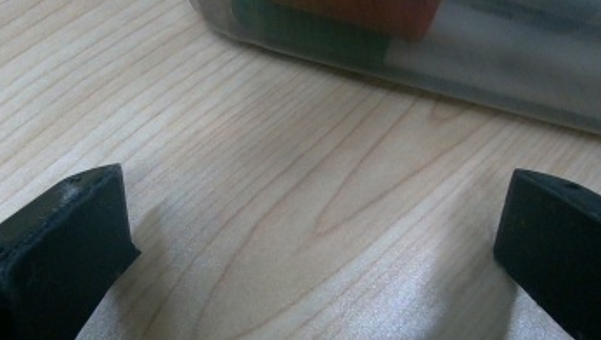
I need to know if the point at (281, 130) is closer than 5.7 cm to the camera.
no

The point at (194, 98) is further than the point at (572, 193) by how much in cm?
4.1

between the point at (11, 248) and the point at (433, 2) which is further from camera
point at (433, 2)

Quick one: depth of the point at (63, 155) in cm?
10.4

camera to the point at (454, 32) distance pls
(in cm)
9.9

